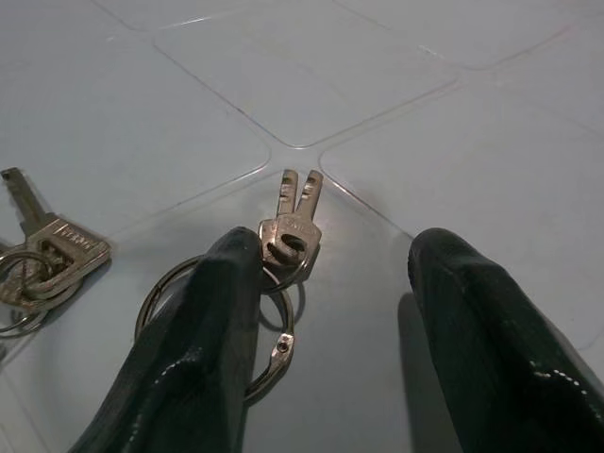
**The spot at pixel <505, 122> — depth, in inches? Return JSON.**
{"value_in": 6.6}

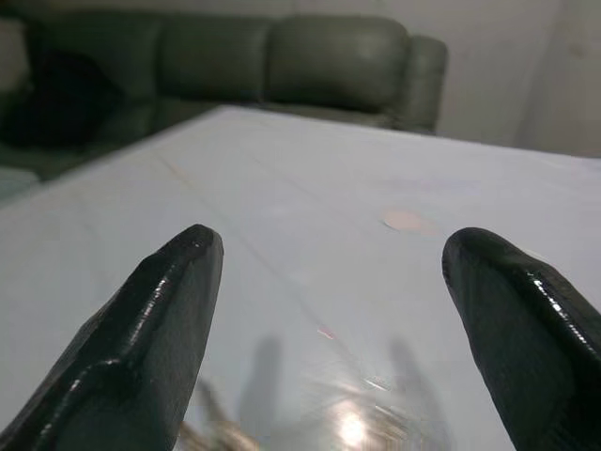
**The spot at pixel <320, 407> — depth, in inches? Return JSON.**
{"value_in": 7.8}

